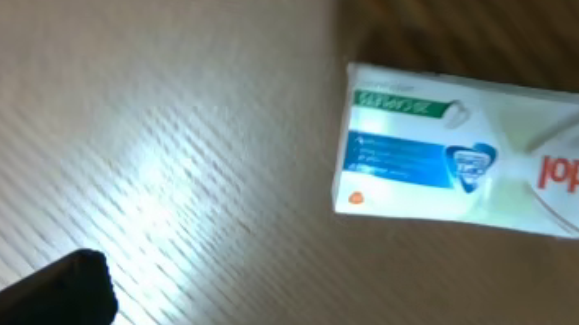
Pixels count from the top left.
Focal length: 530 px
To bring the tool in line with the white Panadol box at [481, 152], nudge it right.
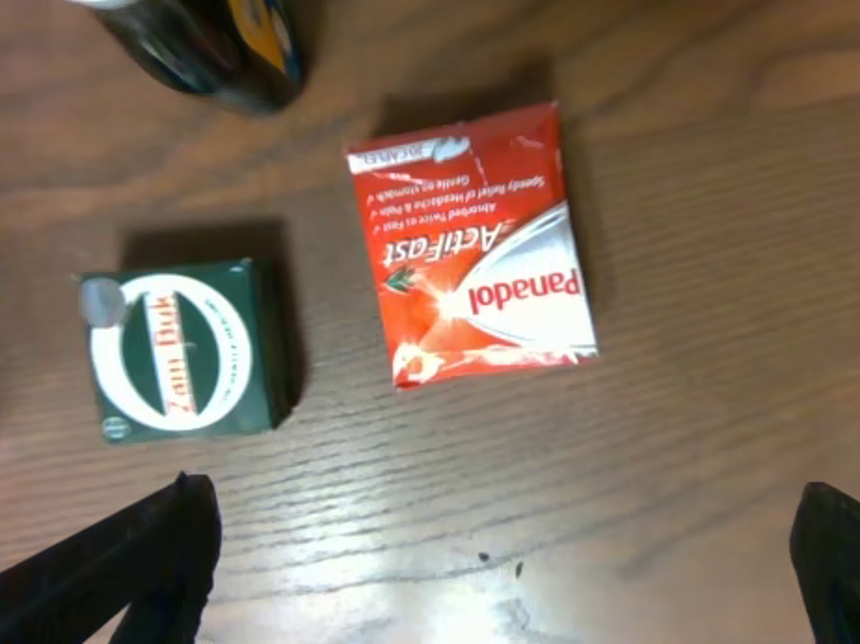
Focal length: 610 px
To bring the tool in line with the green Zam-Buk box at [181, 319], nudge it left.
